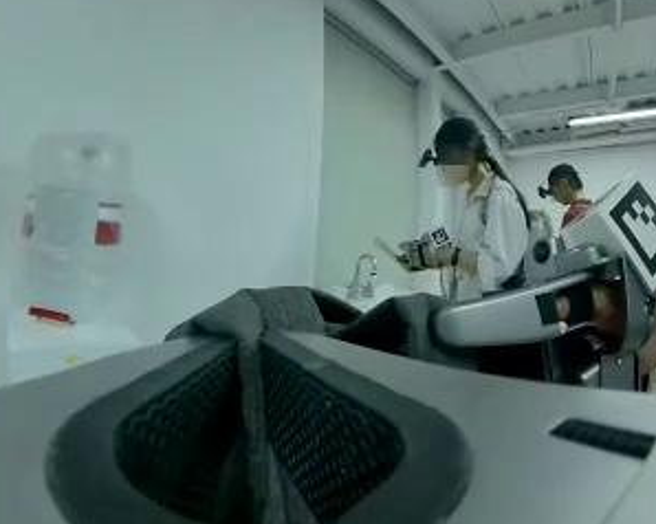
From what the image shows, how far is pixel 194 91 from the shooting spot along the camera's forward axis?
101.8 cm

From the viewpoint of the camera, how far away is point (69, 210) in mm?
573

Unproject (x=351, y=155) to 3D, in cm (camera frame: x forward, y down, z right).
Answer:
(202.3, -65.8, 16.1)

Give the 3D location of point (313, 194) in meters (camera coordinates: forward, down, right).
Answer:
(1.584, -0.320, -0.064)

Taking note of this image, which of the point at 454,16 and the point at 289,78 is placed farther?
the point at 454,16

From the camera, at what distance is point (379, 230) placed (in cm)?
234.6

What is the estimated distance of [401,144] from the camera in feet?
8.517

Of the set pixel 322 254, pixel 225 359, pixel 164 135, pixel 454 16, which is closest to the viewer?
pixel 225 359

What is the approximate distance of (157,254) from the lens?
1.015 m

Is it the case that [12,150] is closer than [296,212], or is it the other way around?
[12,150]

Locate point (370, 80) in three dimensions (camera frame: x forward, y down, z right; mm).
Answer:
(2202, -1294, 365)

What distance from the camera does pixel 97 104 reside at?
0.765 metres

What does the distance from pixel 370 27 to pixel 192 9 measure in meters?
1.493

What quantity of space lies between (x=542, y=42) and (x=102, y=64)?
10.238 feet

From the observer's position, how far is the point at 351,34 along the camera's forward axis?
78.01 inches

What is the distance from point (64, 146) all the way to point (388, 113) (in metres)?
2.324

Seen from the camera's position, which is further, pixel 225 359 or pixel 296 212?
pixel 296 212

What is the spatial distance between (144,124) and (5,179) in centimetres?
47.3

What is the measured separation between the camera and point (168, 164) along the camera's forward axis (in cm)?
99.2

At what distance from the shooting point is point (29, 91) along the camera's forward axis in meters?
0.598

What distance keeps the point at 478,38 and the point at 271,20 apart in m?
2.188

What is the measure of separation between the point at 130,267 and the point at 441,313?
3.302 ft

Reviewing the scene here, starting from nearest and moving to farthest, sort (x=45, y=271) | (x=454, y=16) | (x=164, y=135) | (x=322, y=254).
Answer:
(x=45, y=271), (x=164, y=135), (x=322, y=254), (x=454, y=16)
